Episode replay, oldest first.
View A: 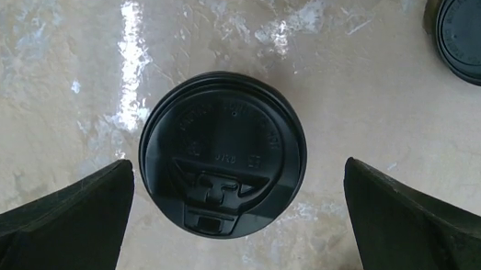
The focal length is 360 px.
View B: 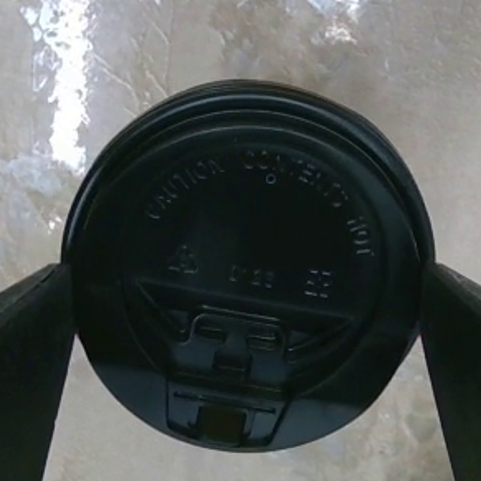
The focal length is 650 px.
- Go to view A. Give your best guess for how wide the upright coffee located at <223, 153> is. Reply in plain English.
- The width across the upright coffee located at <223, 153> works out to 8.7 cm.
